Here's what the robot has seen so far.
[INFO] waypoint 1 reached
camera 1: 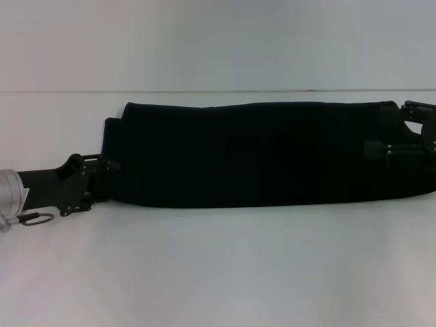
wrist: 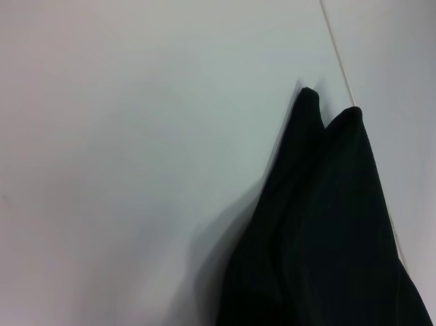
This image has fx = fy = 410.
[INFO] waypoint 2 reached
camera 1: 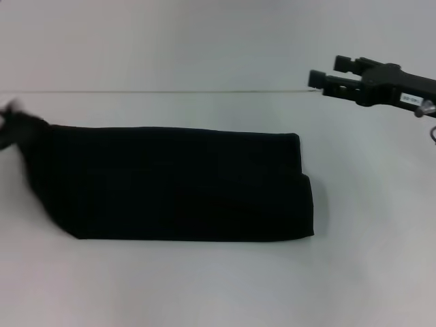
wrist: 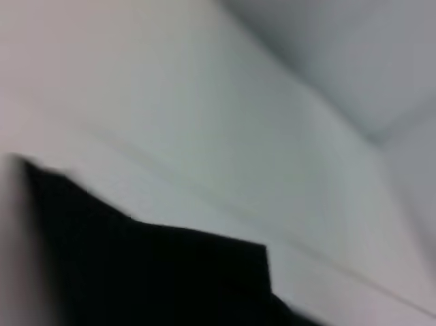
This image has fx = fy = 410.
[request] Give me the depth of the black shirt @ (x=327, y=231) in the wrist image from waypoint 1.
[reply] 9.9 inches
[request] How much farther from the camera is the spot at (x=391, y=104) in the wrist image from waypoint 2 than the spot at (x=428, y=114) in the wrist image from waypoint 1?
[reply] 17.7 inches
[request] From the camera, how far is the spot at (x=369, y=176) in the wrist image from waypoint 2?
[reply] 36.4 inches
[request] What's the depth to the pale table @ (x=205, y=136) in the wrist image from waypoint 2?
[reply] 19.6 inches
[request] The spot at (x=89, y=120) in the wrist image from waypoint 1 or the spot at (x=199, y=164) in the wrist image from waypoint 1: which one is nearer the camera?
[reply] the spot at (x=89, y=120) in the wrist image from waypoint 1
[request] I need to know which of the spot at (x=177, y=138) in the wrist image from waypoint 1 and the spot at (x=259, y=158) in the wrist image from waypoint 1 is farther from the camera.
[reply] the spot at (x=259, y=158) in the wrist image from waypoint 1
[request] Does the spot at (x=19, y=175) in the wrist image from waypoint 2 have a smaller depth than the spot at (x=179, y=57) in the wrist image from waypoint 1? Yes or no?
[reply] no
